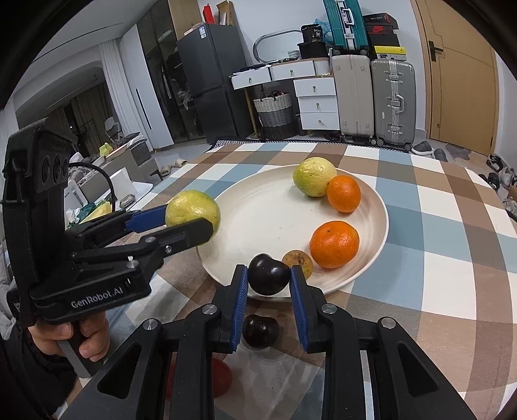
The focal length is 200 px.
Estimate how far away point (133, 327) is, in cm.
15.0
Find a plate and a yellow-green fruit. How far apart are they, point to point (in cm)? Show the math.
Plate: at (266, 216), depth ≈ 23.2 cm
Yellow-green fruit: at (313, 175), depth ≈ 21.4 cm
Offset across the image ≈ 6.9 cm
Depth offset = 23.2 - 21.4 = 1.8 cm
Total distance = √(offset across the image² + depth offset²) = √(6.9² + 1.8²) = 7.1 cm
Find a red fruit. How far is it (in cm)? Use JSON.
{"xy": [221, 373], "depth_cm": 9.6}
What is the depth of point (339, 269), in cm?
15.8
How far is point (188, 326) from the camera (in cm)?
6.5
